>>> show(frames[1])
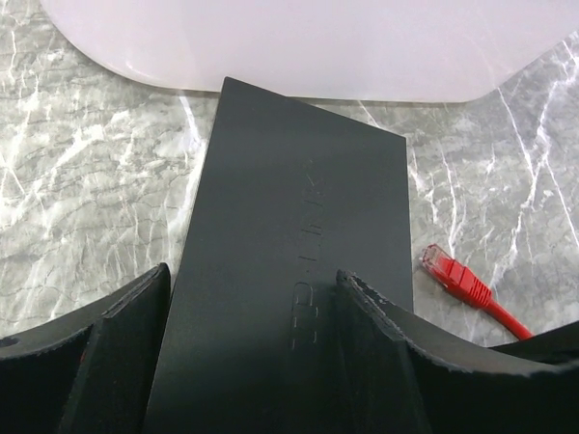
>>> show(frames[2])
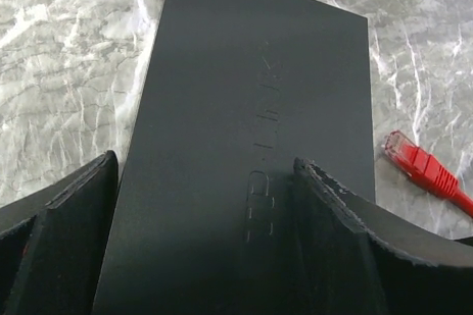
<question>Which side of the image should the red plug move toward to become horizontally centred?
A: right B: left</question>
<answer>B</answer>
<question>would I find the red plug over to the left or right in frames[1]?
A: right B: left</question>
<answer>A</answer>
